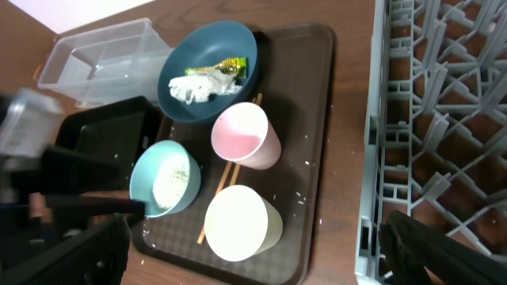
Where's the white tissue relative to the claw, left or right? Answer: left
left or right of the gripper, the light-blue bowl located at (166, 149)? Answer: left
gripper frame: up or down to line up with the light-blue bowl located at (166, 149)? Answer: down
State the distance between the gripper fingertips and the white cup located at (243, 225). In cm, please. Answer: about 19.1 centimeters
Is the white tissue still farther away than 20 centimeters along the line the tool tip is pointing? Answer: yes
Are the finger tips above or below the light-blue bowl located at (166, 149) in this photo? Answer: below
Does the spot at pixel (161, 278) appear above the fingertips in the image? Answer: no
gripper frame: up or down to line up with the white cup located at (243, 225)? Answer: down
